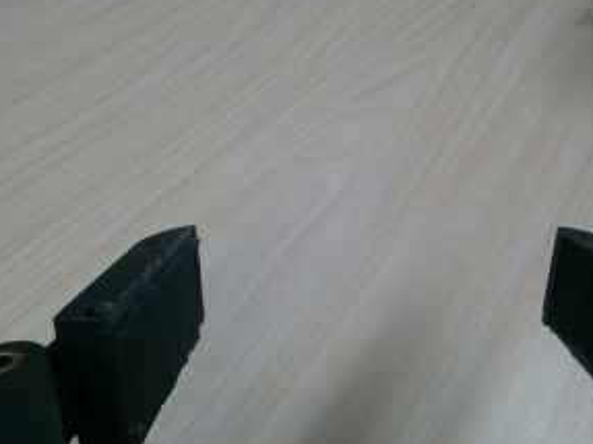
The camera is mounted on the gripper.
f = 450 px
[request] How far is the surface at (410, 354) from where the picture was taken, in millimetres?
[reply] 168 mm
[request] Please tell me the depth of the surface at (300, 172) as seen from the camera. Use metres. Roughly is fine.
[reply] 0.22 m
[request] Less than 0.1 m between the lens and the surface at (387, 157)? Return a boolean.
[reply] false
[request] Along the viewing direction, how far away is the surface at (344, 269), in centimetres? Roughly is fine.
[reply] 19 cm
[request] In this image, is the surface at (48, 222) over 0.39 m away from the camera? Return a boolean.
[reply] false
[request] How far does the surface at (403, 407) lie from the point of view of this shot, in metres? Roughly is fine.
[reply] 0.16 m
